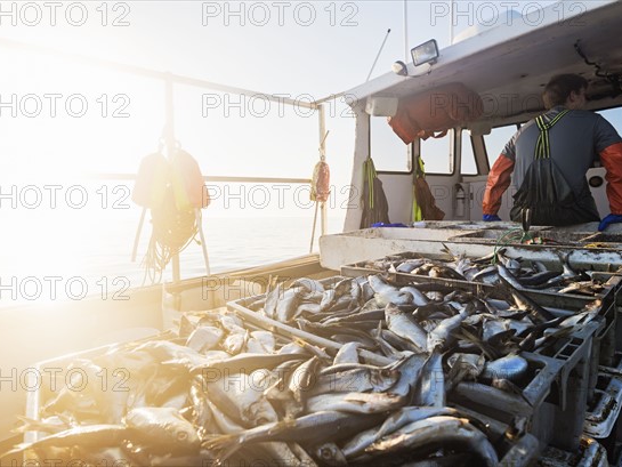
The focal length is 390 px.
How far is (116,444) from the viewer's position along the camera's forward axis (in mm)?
1623

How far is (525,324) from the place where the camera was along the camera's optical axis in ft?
7.54

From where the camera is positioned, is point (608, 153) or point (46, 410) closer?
point (46, 410)

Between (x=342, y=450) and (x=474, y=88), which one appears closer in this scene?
(x=342, y=450)

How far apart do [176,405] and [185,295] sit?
310 centimetres

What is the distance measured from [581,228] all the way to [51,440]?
5.64 metres

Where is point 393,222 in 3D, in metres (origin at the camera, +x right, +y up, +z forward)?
(1.75, 0.24, 8.24)

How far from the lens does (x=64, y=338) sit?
13.4 ft

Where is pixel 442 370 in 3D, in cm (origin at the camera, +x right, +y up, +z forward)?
(58, -61, 173)

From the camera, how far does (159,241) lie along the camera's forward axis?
5352 mm

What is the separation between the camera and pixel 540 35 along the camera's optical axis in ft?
15.9

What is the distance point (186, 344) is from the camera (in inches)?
99.0

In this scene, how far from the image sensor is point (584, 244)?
371cm

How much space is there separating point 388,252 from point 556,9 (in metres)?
3.38

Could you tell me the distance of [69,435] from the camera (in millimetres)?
1623

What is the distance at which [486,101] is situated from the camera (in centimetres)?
779

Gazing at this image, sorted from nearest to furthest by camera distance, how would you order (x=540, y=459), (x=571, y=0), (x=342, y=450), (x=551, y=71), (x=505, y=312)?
1. (x=342, y=450)
2. (x=540, y=459)
3. (x=505, y=312)
4. (x=571, y=0)
5. (x=551, y=71)

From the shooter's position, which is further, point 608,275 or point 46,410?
point 608,275

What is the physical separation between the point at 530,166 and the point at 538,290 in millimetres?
2586

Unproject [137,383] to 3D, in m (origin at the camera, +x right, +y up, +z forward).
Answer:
(-0.89, -0.77, 2.01)

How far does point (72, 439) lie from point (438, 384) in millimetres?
1542

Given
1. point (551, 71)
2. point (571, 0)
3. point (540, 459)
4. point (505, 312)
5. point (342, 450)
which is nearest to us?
point (342, 450)

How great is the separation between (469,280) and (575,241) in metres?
1.87
